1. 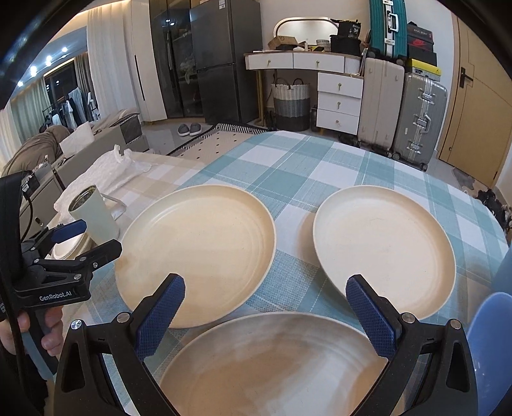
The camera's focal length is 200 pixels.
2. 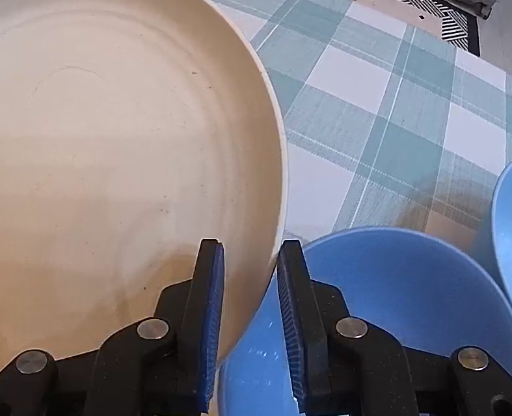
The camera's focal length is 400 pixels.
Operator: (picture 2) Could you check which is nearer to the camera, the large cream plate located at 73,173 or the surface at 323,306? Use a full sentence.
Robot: Comparing the large cream plate located at 73,173 and the surface at 323,306, the smaller distance from the camera belongs to the surface at 323,306.
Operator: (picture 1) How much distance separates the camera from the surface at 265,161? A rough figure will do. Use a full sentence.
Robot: Seen from the camera, the surface at 265,161 lies at a depth of 413 mm.
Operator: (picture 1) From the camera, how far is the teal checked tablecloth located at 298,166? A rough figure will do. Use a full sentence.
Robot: The camera's distance to the teal checked tablecloth located at 298,166 comes out to 391 mm.
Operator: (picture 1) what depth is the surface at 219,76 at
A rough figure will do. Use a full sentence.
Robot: Seen from the camera, the surface at 219,76 lies at a depth of 1620 mm.
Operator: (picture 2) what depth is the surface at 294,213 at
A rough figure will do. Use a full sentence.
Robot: Along the camera's viewing axis, the surface at 294,213 is 343 mm out.
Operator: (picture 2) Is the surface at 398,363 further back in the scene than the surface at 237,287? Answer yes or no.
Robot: No
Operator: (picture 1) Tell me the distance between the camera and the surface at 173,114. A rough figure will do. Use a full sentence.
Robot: The z-distance from the camera to the surface at 173,114 is 2440 mm.
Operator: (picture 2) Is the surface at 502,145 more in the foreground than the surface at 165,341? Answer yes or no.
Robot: No
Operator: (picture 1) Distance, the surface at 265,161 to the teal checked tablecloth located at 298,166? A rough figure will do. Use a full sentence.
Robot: The segment joining the surface at 265,161 and the teal checked tablecloth located at 298,166 has a length of 73 mm.
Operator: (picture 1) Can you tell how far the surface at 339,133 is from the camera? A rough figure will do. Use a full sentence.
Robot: The camera's distance to the surface at 339,133 comes out to 1717 mm.
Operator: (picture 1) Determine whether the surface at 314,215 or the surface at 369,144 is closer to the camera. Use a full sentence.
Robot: In the comparison between the surface at 314,215 and the surface at 369,144, the closer to the camera is the surface at 314,215.
